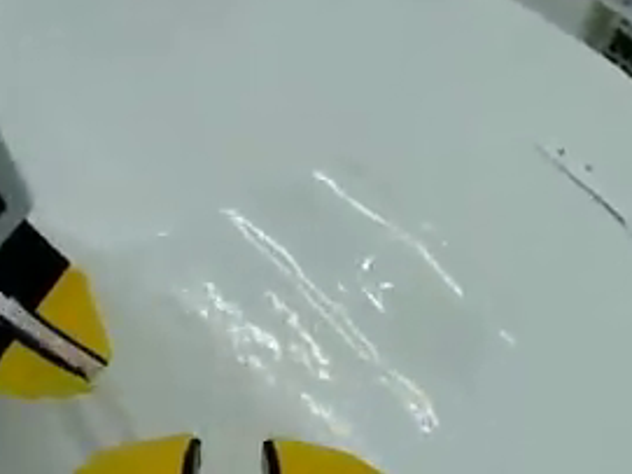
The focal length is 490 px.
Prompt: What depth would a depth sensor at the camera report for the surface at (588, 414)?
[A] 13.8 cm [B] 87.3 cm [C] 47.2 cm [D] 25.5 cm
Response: D

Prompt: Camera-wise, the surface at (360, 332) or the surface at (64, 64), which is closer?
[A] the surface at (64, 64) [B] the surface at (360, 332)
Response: B

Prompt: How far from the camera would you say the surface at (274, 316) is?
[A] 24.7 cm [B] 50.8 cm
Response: A

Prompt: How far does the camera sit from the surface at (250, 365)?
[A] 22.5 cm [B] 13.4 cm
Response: A

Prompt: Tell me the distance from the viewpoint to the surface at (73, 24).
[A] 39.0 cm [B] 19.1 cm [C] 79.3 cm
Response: A

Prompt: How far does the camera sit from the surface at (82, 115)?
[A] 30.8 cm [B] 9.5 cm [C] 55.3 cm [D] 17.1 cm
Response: A

